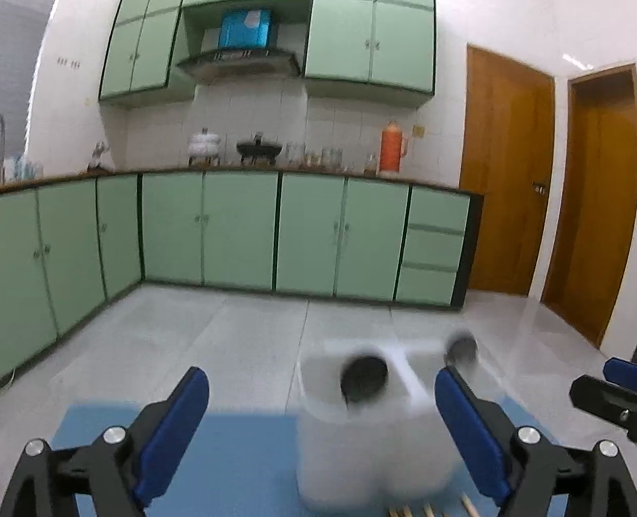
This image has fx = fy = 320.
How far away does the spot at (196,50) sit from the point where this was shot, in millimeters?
1941

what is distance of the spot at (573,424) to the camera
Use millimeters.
839

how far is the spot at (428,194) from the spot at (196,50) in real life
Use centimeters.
201.8

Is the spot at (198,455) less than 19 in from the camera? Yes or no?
Yes

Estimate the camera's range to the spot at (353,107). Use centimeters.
211.2

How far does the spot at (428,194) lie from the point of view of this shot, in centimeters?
170.5

